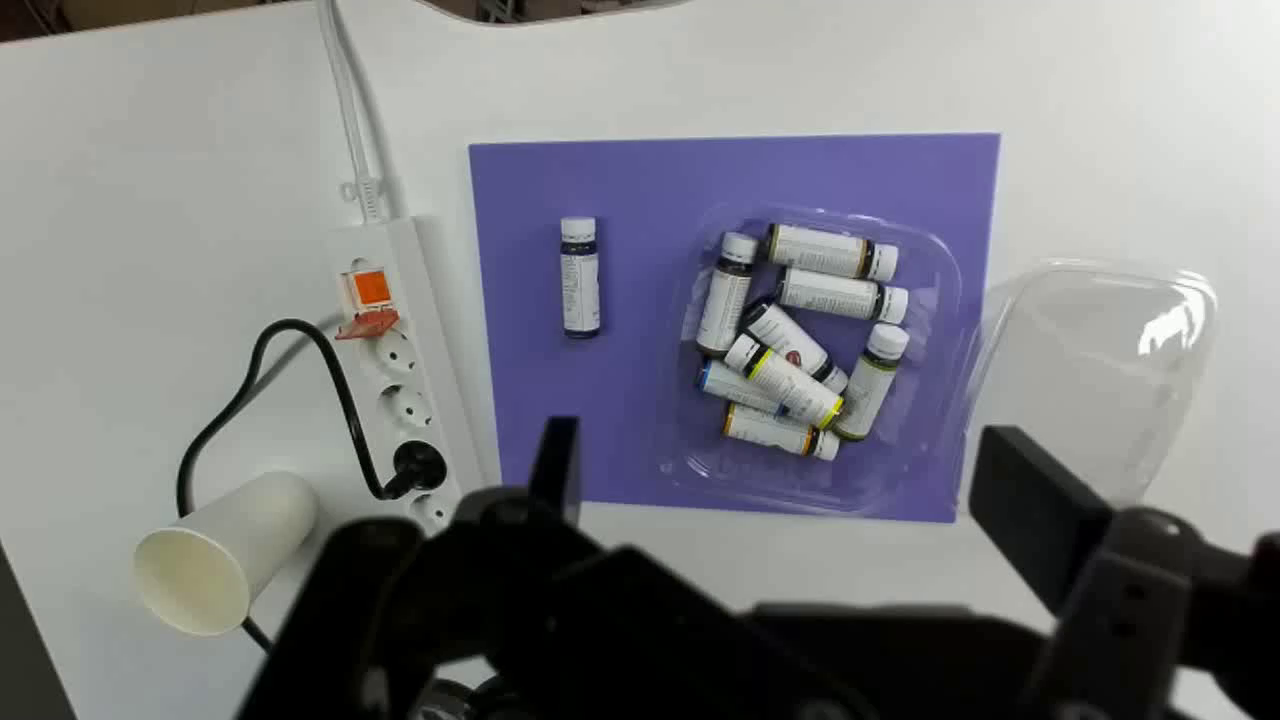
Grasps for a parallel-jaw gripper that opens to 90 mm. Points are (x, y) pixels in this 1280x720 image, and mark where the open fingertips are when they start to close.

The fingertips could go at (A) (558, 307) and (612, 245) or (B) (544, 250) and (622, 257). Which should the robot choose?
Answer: B

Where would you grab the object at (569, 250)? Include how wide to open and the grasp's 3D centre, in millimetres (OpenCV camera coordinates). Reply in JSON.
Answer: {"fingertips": [[553, 275], [616, 276]], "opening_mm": 44, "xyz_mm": [-40, -59, 492]}

